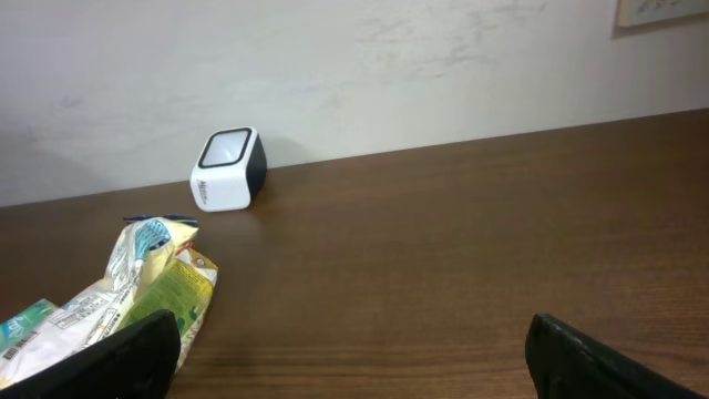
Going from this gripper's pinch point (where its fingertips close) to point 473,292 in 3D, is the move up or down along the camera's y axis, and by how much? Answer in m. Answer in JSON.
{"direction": "down", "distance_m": 0.049}

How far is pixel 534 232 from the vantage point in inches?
14.88

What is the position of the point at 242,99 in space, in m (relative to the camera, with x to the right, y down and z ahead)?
(-0.183, -0.166, 0.602)

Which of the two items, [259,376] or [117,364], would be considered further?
[259,376]

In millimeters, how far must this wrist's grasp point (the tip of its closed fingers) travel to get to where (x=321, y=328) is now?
237

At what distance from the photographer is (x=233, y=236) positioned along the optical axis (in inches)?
18.80

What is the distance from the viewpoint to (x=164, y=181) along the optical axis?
2.272 ft

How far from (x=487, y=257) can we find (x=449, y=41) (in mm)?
344

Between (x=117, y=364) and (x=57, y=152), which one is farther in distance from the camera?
(x=57, y=152)

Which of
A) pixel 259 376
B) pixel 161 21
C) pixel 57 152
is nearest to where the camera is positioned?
pixel 259 376

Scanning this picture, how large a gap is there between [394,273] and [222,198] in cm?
30.0

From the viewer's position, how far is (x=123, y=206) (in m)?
0.629

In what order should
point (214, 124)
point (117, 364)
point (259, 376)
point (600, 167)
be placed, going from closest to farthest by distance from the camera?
1. point (117, 364)
2. point (259, 376)
3. point (600, 167)
4. point (214, 124)

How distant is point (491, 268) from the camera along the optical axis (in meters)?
0.342

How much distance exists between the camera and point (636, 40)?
20.38 inches

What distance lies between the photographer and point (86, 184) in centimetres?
70.8

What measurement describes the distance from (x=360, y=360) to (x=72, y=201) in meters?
0.700

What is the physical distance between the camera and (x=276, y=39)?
1.809 ft

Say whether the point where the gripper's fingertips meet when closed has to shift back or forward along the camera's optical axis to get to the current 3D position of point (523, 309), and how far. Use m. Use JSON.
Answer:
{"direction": "forward", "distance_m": 0.201}

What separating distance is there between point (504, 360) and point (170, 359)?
0.801 ft

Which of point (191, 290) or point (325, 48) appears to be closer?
point (191, 290)

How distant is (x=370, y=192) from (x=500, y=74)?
0.907ft

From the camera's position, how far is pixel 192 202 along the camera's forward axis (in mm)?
591

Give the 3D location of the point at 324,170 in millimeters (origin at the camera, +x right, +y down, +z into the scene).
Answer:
(-46, -47, 609)

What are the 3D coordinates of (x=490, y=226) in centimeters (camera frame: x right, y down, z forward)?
(15.4, 3.2, 39.8)

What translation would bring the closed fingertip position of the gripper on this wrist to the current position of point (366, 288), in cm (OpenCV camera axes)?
(1.5, 5.3, 25.4)

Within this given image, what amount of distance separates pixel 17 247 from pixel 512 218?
73.0 centimetres
